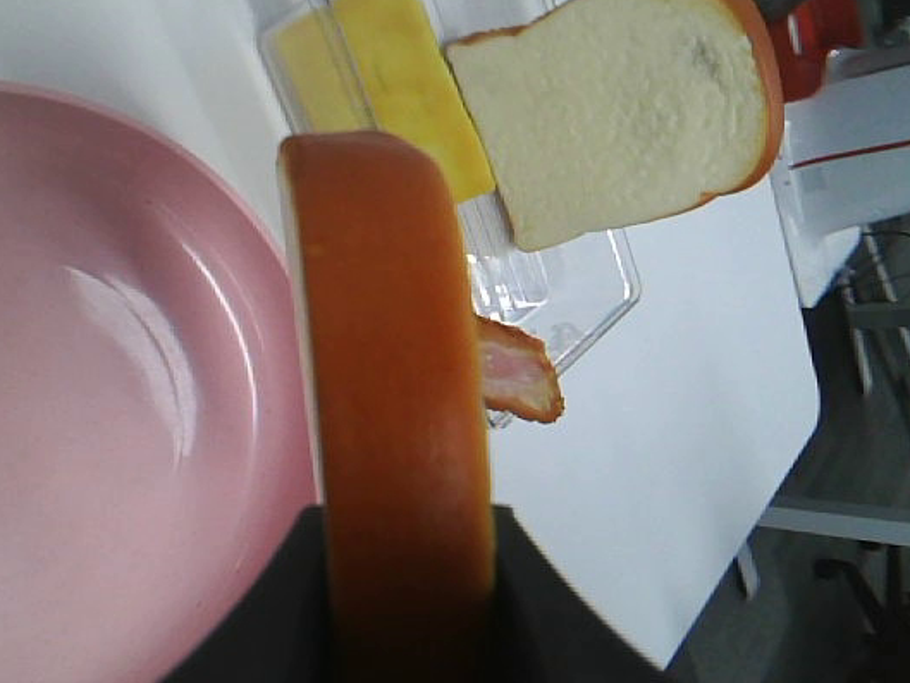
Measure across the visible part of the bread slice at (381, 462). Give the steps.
Real size ≈ 1.8 cm
Endpoints: (321, 469), (486, 452)
Size in pixels = √((486 - 321)² + (469 - 452)²) = 166 px
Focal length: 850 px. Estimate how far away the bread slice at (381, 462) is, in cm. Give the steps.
Distance = focal length · real size / size in pixels = 850 · 1.8 / 166 = 9.2 cm
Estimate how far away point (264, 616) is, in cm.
8.7
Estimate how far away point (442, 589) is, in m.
0.089
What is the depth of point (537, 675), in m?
0.081
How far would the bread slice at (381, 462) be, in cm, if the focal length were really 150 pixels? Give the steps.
Distance = focal length · real size / size in pixels = 150 · 1.8 / 166 = 1.6 cm
